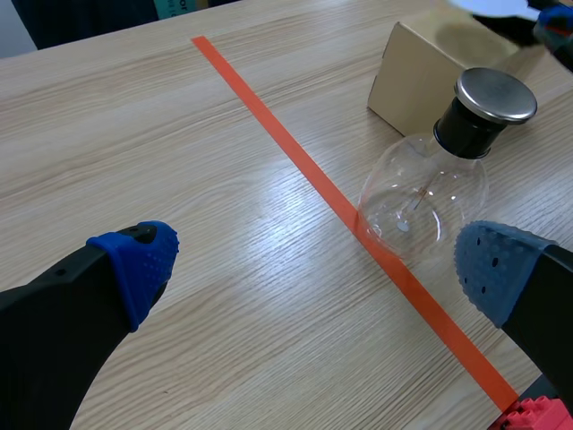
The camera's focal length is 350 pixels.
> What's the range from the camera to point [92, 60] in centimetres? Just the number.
42.3
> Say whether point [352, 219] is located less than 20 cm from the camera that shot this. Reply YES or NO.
NO
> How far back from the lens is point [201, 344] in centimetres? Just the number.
26.6
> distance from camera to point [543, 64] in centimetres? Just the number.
49.5
